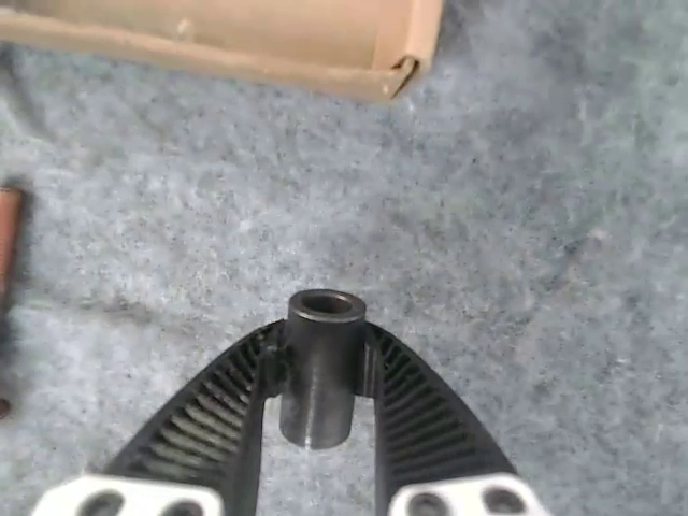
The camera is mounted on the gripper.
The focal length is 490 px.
How wide is the upright sleeve at (324, 377), so I know how far to open the claw?
a. 1.0 centimetres
b. 0.5 centimetres
c. 2.0 centimetres
d. 3.8 centimetres
=> c.
From the camera, how far is the upright sleeve at (324, 377)?
a. 19.2 centimetres
b. 11.4 centimetres
=> b.
How long is the upright sleeve at (324, 377) at its longest point?
a. 3.8 centimetres
b. 1.9 centimetres
=> a.
Report the depth value at the cardboard box at (269, 66).
a. 4.8 centimetres
b. 10.6 centimetres
c. 7.1 centimetres
=> b.
